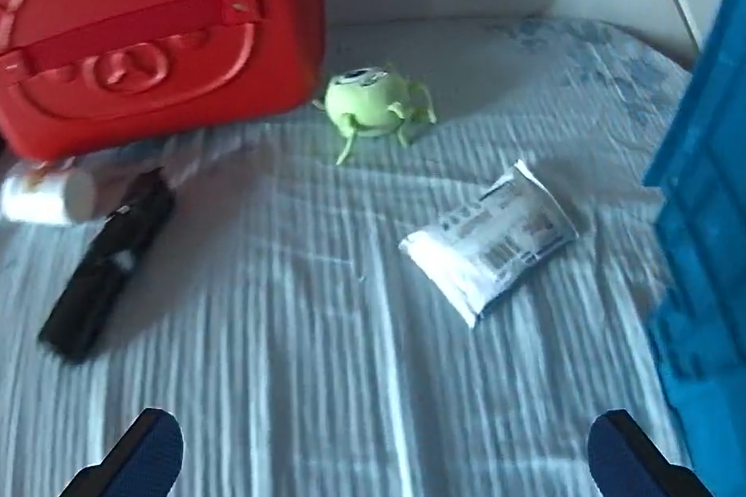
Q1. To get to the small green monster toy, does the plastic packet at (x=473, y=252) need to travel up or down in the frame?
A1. up

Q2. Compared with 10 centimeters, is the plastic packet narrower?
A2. yes

